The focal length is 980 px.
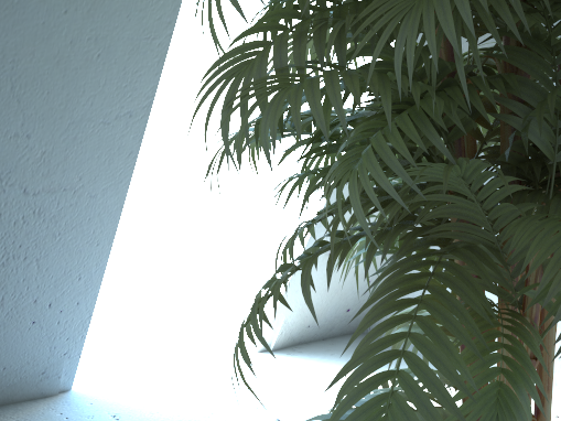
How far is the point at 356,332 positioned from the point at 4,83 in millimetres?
1218

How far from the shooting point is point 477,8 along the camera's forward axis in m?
1.02

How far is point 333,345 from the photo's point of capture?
3402 millimetres

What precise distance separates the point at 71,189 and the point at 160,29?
18.9 inches

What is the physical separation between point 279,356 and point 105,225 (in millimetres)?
998

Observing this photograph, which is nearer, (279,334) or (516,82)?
(516,82)

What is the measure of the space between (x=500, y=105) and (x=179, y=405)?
184 cm

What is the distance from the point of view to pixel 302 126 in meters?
1.42

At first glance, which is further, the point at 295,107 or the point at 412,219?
the point at 412,219

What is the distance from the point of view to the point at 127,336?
337 cm

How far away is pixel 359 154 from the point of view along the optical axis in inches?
43.4

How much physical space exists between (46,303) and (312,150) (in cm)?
147

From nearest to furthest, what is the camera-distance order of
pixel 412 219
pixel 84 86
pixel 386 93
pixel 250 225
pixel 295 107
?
pixel 295 107 → pixel 386 93 → pixel 412 219 → pixel 84 86 → pixel 250 225

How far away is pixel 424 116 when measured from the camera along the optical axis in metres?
1.09

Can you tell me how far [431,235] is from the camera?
1.17 meters

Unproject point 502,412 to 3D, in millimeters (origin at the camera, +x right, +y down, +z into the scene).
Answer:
(241, 220, 1078)

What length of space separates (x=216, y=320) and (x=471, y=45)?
2.64 m

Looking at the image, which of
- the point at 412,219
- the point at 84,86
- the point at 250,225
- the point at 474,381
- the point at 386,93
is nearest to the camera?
the point at 386,93

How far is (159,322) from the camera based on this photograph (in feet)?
11.5

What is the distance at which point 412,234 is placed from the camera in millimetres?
1236

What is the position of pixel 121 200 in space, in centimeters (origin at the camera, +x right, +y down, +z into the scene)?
(-40, -3, 248)

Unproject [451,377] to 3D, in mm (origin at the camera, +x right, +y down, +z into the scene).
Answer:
(176, 173, 1023)

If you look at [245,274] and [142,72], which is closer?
[142,72]
